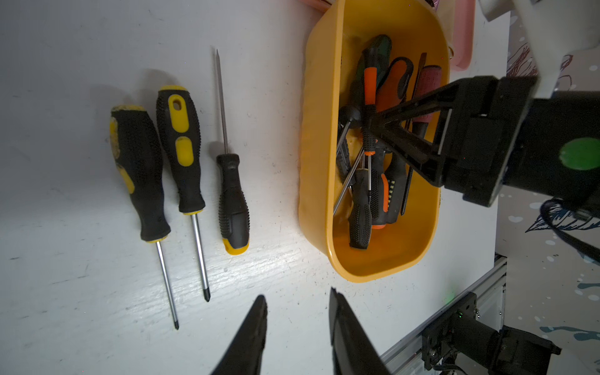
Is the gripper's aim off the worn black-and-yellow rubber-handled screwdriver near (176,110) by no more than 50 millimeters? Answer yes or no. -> no
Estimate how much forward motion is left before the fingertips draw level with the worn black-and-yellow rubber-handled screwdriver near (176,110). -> ~80 millimeters
